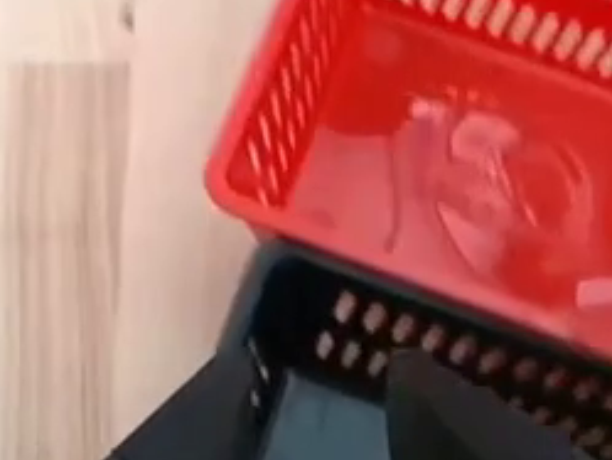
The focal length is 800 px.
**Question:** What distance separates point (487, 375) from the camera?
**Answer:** 17.5 cm

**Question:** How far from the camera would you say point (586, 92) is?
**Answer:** 24.6 cm

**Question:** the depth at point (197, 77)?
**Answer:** 23.5 cm

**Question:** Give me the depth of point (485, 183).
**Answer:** 23.1 cm

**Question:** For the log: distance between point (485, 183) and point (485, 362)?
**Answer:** 7.3 cm

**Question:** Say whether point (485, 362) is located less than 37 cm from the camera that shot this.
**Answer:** yes

